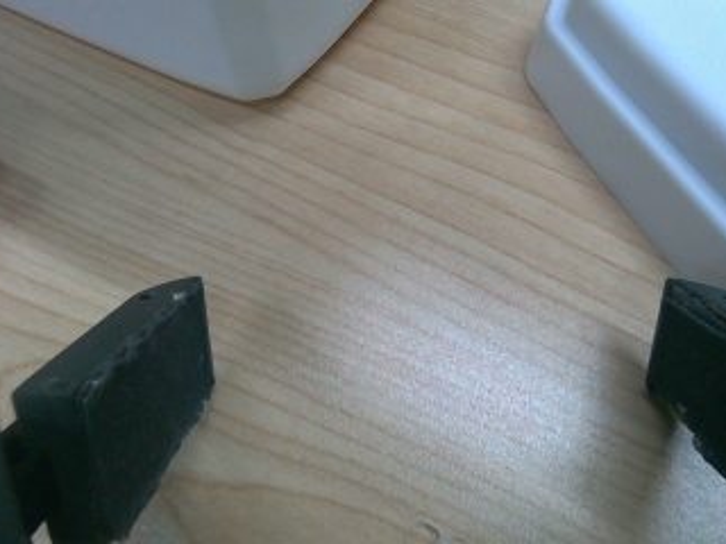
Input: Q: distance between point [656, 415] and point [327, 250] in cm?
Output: Close to 7.8cm.
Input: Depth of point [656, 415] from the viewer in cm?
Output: About 9.5cm.
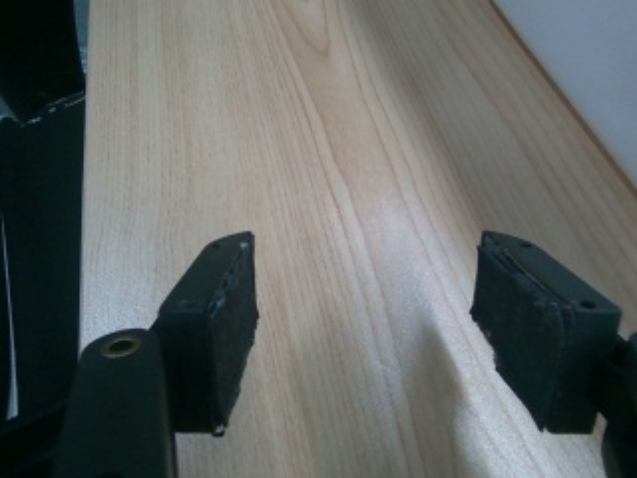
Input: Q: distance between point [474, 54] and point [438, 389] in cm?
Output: Close to 13.8cm.
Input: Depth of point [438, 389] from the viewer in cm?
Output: About 11.8cm.
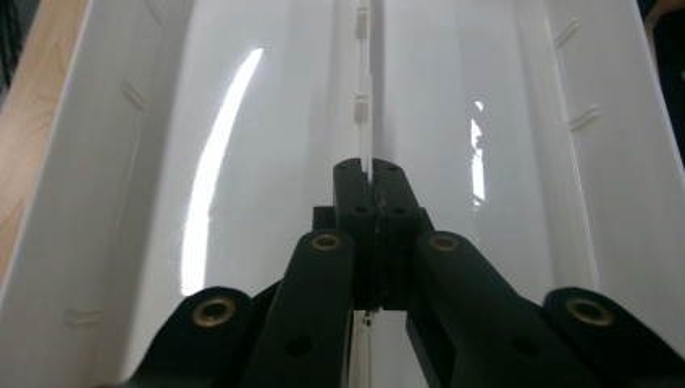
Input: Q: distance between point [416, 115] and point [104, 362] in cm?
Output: Close to 18.8cm.
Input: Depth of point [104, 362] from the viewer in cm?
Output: About 15.0cm.
